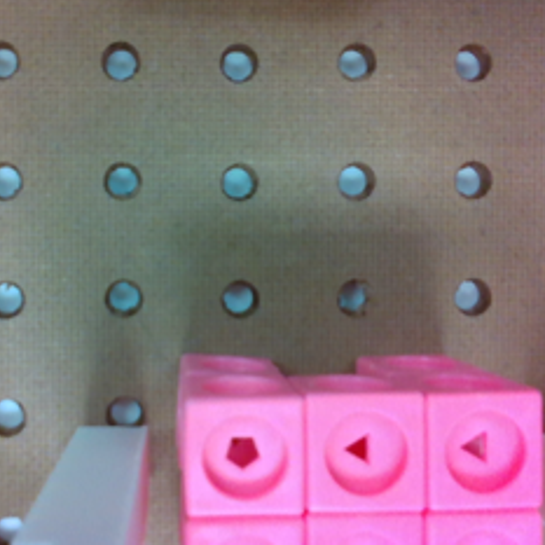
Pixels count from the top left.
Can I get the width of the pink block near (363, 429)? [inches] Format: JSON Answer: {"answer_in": 0.7}
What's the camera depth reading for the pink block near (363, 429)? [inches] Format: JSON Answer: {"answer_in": 4.6}
